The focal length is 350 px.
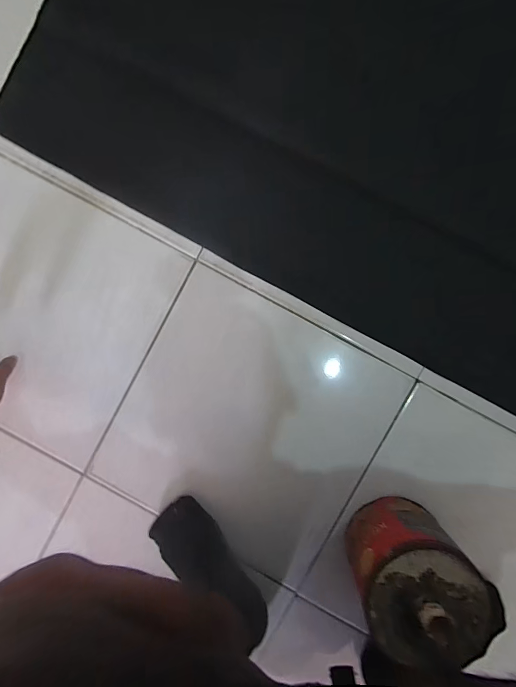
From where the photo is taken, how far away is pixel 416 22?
66.6 cm

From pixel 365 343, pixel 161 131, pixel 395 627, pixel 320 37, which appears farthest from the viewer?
pixel 320 37

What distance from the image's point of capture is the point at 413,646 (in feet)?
1.328

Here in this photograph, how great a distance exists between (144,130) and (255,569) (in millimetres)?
749

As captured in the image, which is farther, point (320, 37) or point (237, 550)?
point (320, 37)

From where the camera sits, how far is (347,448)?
0.562 m

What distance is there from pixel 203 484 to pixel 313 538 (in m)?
0.196

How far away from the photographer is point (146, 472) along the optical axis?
0.571 m

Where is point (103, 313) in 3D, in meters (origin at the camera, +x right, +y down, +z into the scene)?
(-0.250, -0.049, 0.569)

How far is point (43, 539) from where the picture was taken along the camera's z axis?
1.879ft

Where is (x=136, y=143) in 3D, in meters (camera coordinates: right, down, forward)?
(-0.205, -0.339, 0.590)

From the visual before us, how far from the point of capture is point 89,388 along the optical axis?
0.569 m

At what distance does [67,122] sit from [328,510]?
74.8cm

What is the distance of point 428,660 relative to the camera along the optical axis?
401mm

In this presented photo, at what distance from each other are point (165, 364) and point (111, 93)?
457mm

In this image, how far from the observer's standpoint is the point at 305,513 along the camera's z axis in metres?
0.561

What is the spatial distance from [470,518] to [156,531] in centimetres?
50.3

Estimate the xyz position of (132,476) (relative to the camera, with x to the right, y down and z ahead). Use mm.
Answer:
(-205, 216, 571)

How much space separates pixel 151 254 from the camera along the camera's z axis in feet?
1.818

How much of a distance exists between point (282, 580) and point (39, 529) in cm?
40.3

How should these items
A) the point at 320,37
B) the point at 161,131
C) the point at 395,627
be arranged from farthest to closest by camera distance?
the point at 320,37 > the point at 161,131 > the point at 395,627

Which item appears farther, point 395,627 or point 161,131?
point 161,131

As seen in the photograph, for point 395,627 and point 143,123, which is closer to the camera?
point 395,627
